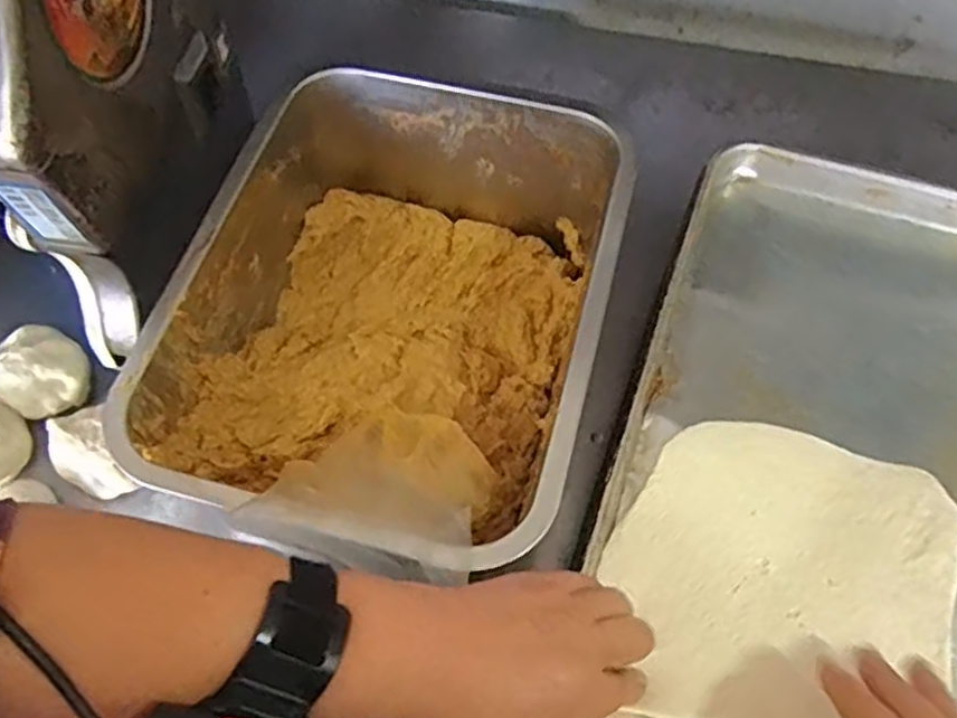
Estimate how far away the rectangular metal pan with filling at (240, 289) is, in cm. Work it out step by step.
Edges: (416, 78), (302, 552)
True size ≈ 33.7 cm
Size in the image = √((416 − 302)² + (552 − 78)²) = 488 px
Focal length ≈ 780 px
Depth = focal length × true size / size in the image = 780 × 33.7 / 488 = 53.9 cm
